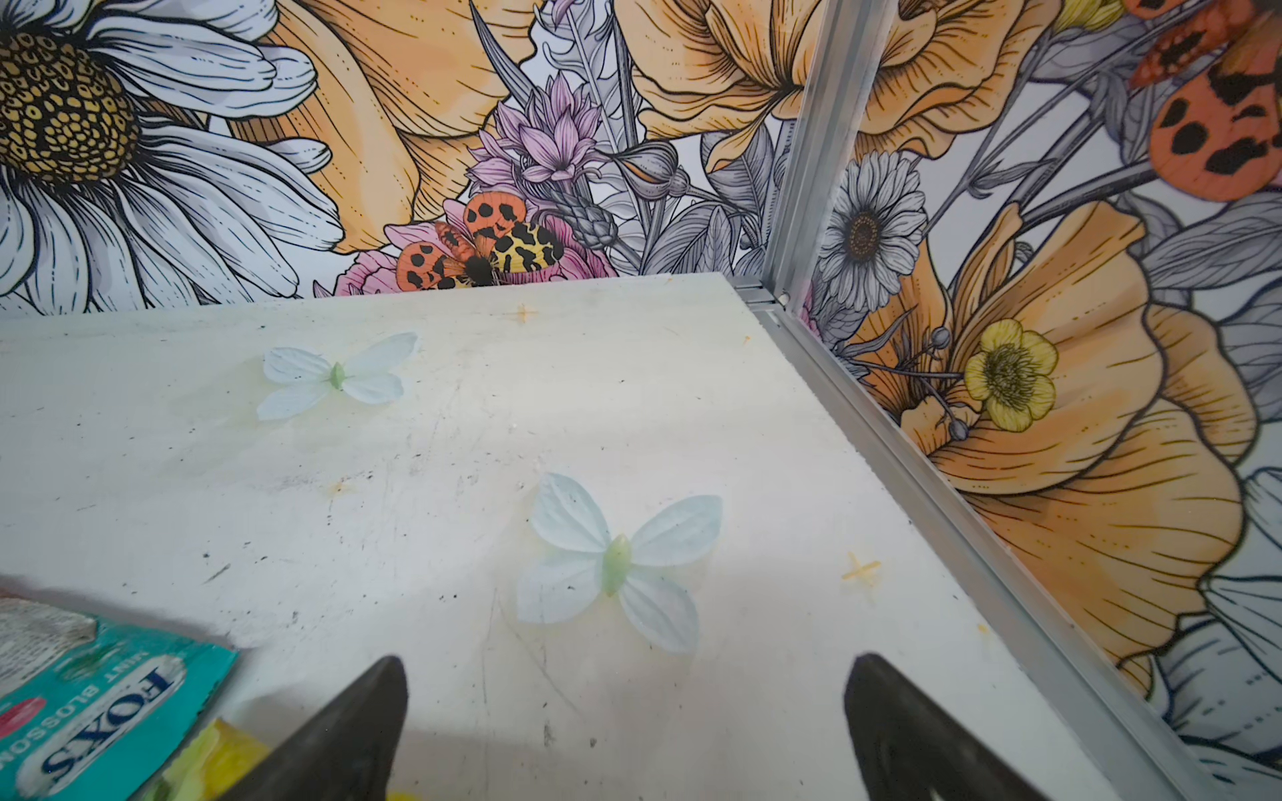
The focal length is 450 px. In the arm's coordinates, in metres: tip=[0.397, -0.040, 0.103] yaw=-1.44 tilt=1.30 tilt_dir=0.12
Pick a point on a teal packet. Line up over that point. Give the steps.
Teal packet: at (109, 688)
Going straight down, the gripper lands at: (624, 784)
Error right in the image ≈ -0.183 m
Error up in the image ≈ 0.020 m
Image right, in the arm's axes = (cos(yaw), sin(yaw)) = (cos(-1.44), sin(-1.44)) = (0.130, -0.991)
Image up, in the arm's axes = (-sin(yaw), cos(yaw)) = (0.991, 0.130)
Move = error right × image right + error up × image up = -0.183 × (0.130, -0.991) + 0.020 × (0.991, 0.130) = (-0.004, 0.184) m
Goal = tip + move = (0.397, -0.040) + (-0.004, 0.184) = (0.393, 0.144) m
Length of the move = √((-0.004)² + 0.184²) = 0.184 m
Lined up to begin with (within 0.02 m)? 0.184 ≥ 0.02, so no
